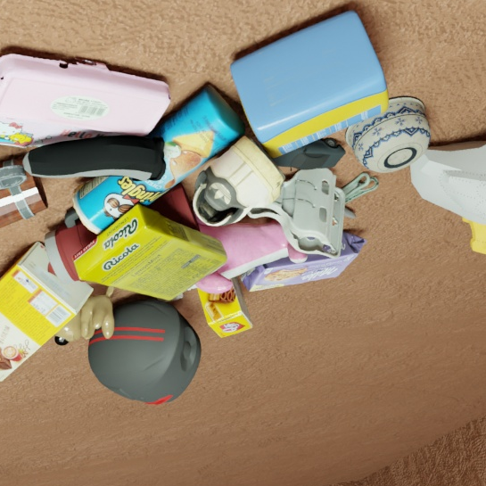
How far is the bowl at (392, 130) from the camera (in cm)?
111.7
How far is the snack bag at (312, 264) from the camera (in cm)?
137.5
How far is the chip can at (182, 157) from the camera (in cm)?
99.4
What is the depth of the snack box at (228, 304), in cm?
136.7
